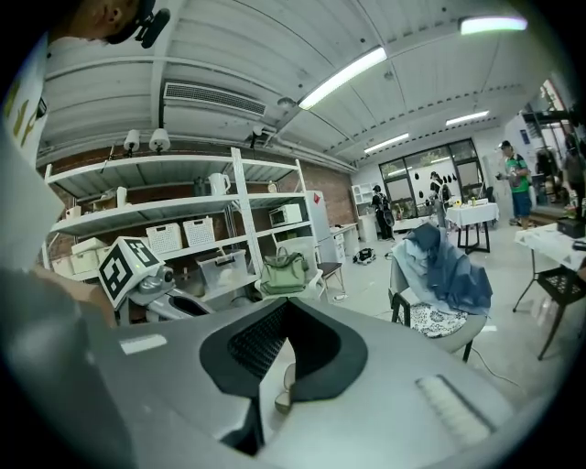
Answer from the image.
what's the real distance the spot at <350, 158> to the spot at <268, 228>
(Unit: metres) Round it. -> about 3.6 metres
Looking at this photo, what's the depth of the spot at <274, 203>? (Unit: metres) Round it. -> about 2.1 metres
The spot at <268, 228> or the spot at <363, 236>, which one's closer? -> the spot at <268, 228>
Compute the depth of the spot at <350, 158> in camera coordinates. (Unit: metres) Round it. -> about 3.9 metres
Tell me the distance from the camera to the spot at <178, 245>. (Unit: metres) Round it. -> about 0.9 metres
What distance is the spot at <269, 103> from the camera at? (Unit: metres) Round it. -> about 1.6 metres
